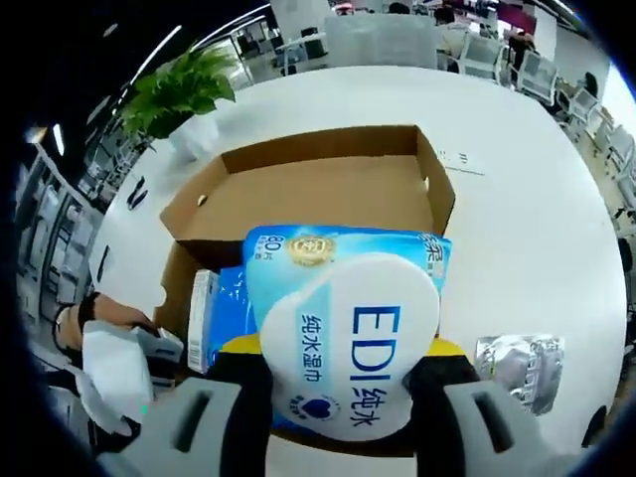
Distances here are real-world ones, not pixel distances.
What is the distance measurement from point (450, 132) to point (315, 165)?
0.29 metres

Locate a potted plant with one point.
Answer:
(179, 94)

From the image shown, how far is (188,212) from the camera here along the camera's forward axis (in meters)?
0.23

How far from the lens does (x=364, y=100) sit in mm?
436

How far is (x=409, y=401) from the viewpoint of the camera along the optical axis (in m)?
0.07

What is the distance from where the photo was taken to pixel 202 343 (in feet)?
0.56

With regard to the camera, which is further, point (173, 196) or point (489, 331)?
point (173, 196)

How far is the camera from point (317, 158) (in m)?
0.26

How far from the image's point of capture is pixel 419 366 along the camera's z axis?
0.07m

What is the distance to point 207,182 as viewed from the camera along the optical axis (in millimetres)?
260

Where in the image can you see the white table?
(527, 248)

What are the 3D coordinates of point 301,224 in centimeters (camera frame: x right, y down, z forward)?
(-2.6, -1.8, 18.8)

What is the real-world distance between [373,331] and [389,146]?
0.23 meters

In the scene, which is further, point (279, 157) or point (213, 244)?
point (279, 157)

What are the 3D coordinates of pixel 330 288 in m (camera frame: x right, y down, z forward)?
(0.000, 0.016, 0.071)

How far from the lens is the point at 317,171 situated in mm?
241

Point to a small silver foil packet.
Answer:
(517, 363)

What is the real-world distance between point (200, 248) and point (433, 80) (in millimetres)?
764

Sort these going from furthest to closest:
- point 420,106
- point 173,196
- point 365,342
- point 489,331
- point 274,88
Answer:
point 274,88 > point 173,196 > point 420,106 > point 489,331 > point 365,342

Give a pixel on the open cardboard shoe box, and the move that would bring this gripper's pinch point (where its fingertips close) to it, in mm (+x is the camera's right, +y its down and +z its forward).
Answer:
(318, 193), offset (-23, -107, 85)

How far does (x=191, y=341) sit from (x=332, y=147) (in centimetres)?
28.5
